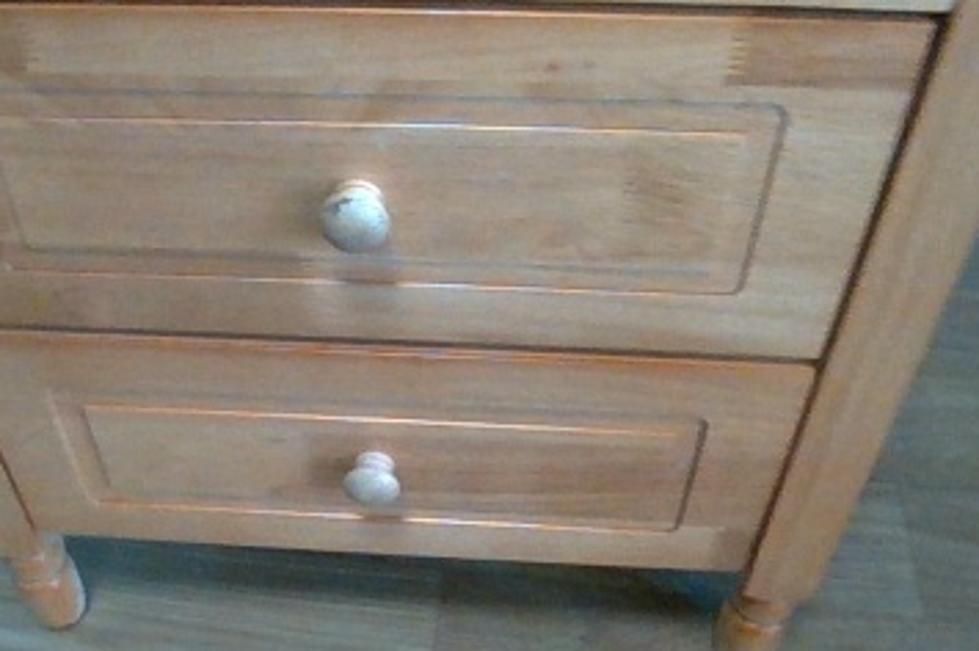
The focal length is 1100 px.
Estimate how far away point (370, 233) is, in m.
0.39
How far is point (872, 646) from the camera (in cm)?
64.6
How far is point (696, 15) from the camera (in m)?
0.34
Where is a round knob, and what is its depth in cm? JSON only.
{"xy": [357, 222], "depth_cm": 38.9}
